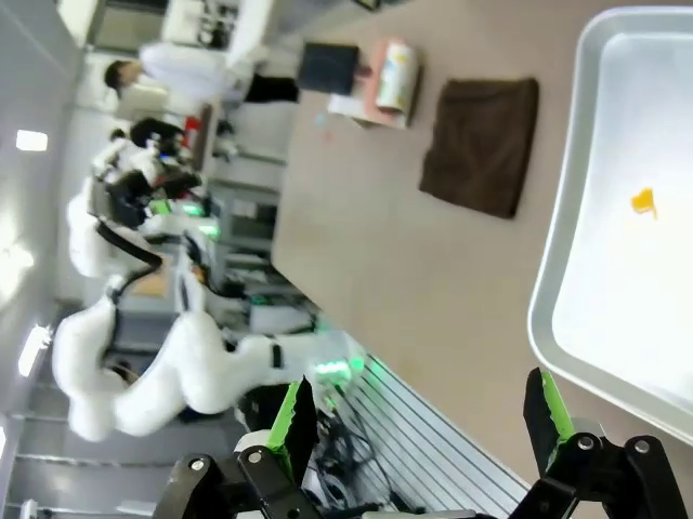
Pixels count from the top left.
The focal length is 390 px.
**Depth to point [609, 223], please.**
About 301 millimetres.

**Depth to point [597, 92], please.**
About 301 millimetres.

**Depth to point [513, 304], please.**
About 394 millimetres.

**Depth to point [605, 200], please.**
About 304 millimetres.

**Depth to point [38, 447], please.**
About 2563 millimetres.

